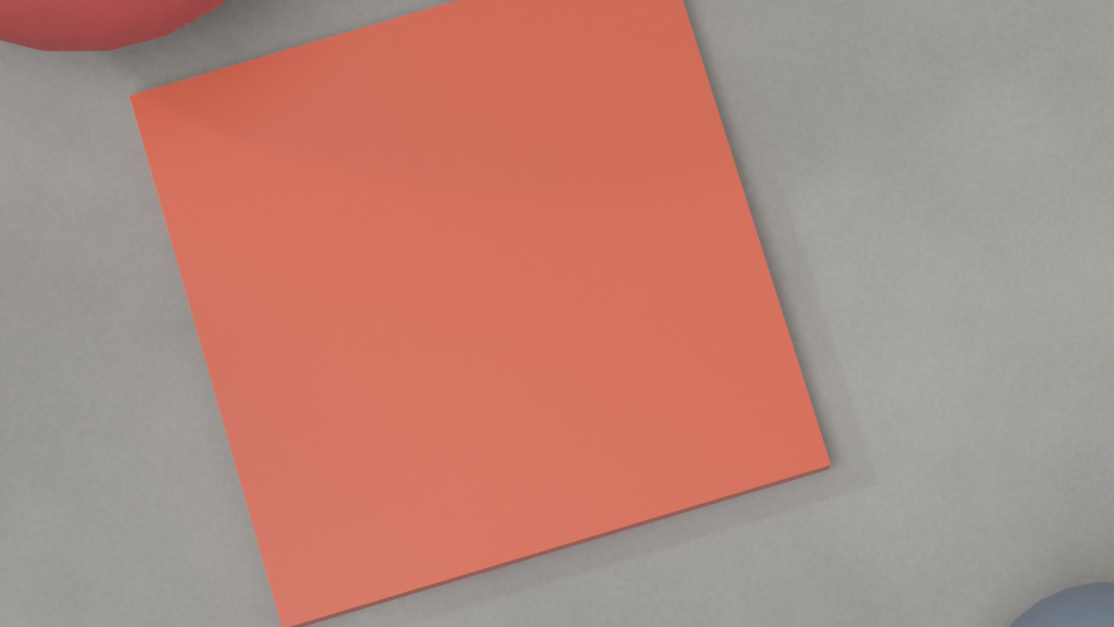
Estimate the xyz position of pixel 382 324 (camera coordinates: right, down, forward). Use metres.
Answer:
(-0.027, 0.002, 0.581)

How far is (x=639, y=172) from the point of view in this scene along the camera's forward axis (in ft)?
1.922

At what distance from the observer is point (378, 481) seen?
577 millimetres

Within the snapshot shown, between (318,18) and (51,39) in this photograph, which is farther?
(318,18)

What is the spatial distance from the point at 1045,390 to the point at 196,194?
13.5 centimetres

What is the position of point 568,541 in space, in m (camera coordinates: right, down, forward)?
(0.002, 0.035, 0.575)

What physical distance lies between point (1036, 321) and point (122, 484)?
14.3cm

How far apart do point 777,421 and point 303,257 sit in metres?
0.077

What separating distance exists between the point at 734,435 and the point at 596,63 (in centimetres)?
6.2

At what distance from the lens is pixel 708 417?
57.8cm

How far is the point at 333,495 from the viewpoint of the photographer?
57.6 cm

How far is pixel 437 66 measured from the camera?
1.934 feet

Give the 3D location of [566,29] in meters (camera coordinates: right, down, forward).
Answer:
(0.002, -0.044, 0.590)

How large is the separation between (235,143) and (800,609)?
0.113 metres

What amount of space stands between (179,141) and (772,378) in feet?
0.325

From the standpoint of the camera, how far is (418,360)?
580 mm

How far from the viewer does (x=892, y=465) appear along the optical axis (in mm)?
581

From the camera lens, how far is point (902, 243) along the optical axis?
0.588m

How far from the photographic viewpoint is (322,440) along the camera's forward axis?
0.578 meters
